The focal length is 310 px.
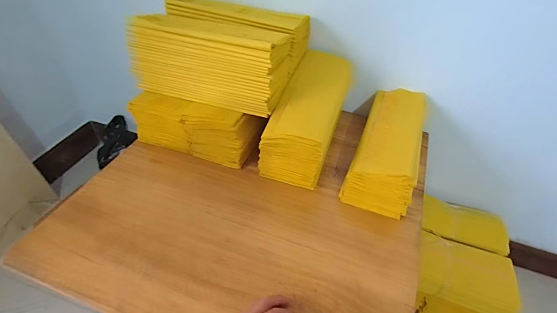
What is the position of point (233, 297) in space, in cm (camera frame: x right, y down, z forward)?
(-7.0, 22.6, 49.5)

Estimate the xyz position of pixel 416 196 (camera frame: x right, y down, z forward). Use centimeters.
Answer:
(30.0, 8.7, 64.8)

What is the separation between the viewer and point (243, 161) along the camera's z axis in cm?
70.6

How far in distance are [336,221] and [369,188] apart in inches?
3.64

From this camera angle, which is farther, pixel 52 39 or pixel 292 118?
pixel 52 39

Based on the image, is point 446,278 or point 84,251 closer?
point 84,251

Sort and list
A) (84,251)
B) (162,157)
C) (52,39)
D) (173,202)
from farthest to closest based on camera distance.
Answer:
(52,39) → (162,157) → (173,202) → (84,251)

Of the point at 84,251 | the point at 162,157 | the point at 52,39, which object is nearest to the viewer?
the point at 84,251

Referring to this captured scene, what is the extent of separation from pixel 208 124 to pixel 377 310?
46.6 cm

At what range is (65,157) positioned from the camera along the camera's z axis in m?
1.228

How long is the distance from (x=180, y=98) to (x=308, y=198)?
0.333 meters

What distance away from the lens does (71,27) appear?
1102 millimetres

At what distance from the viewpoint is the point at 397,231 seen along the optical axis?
58.0 cm

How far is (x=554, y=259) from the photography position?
0.956 m

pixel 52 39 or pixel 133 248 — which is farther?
pixel 52 39

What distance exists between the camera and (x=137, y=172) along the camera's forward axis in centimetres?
67.5

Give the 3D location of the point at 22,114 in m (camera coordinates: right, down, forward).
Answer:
(-0.848, -0.139, 1.092)

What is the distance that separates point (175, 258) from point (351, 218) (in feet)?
1.097

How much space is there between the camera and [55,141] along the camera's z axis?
3.895 ft

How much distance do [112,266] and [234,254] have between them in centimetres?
20.0

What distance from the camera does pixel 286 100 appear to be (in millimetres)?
649

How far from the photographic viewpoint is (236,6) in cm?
75.9

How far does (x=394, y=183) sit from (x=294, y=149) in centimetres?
20.0
